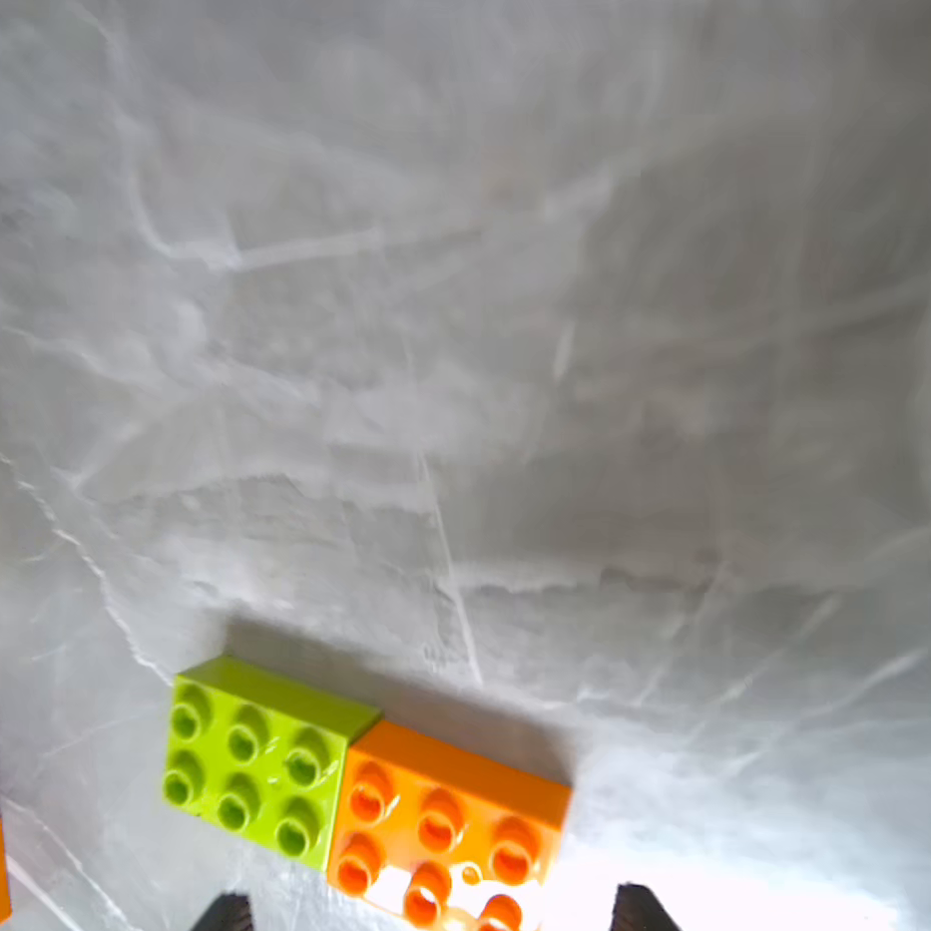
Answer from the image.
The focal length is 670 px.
the orange lego brick at (447,837) width ... 45 mm.
the lime brick at (260,733) width estimate ... 44 mm.
point-to-point distance the orange lego brick at (447,837)–the lime brick at (260,733) ... 47 mm.
